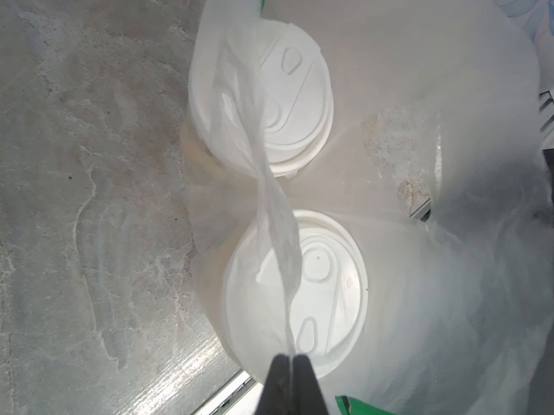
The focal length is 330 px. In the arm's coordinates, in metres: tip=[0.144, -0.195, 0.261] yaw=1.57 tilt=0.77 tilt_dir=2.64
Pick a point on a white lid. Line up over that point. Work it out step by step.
White lid: pixel (327, 305)
Where the gripper would land: (187, 283)
Offset right in the picture ≈ 0.050 m
Offset up in the picture ≈ 0.003 m
Picture right, in the arm's axes = (cos(yaw), sin(yaw)) = (cos(1.57), sin(1.57)) = (0.001, 1.000)
Picture up, in the arm's axes = (-sin(yaw), cos(yaw)) = (-1.000, 0.001)
Move = offset right * picture right + offset up * picture up = 0.050 * (0.001, 1.000) + 0.003 * (-1.000, 0.001) = (-0.003, 0.050) m
Goal = tip + move = (0.144, -0.195) + (-0.003, 0.050) = (0.141, -0.145) m
Length of the move = sqrt((-0.003)^2 + 0.050^2) = 0.050 m
Lined up already (within 0.02 m)? 0.050 >= 0.02, so no
